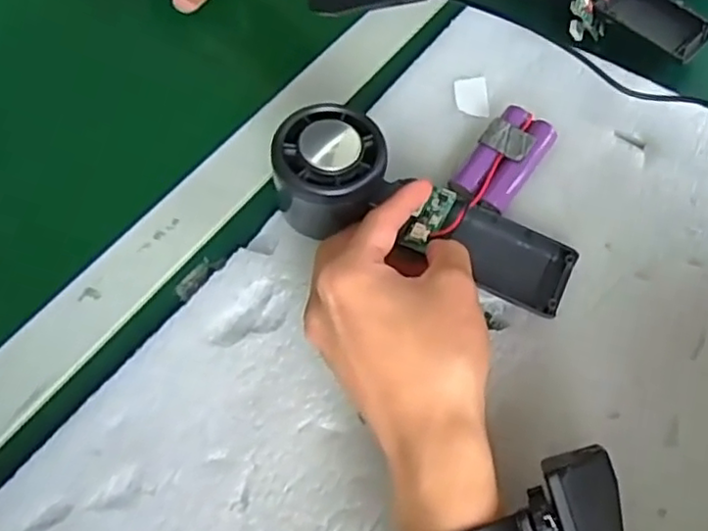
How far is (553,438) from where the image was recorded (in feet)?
1.013

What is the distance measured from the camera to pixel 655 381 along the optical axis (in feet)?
1.017

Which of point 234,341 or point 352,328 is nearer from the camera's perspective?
point 352,328

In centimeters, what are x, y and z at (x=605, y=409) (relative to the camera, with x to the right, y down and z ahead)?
(12.4, 7.0, 31.0)

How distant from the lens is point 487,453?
9.91 inches

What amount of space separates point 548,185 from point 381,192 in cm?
9.9

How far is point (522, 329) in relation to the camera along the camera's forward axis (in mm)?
337

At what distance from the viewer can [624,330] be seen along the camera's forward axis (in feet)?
1.064

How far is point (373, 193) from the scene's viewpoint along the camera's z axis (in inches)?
13.50

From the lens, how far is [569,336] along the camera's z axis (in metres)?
0.329

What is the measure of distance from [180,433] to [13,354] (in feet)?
0.350

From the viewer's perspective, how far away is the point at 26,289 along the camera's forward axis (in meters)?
0.655

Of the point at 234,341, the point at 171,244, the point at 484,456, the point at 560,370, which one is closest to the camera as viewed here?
the point at 484,456

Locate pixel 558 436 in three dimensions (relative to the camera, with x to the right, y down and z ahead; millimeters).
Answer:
(99, 81, 309)

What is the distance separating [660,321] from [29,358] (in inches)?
12.66

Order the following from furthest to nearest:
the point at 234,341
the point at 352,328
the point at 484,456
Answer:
the point at 234,341 → the point at 352,328 → the point at 484,456

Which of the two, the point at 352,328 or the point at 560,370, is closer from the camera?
the point at 352,328

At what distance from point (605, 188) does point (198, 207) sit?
238 millimetres

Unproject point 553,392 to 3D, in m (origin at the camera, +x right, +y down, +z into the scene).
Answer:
(0.100, 0.062, 0.318)

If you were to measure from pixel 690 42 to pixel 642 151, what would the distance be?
9.4cm

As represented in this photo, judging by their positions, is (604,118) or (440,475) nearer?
(440,475)

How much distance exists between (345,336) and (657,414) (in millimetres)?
157

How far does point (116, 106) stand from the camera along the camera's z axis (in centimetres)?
66.0
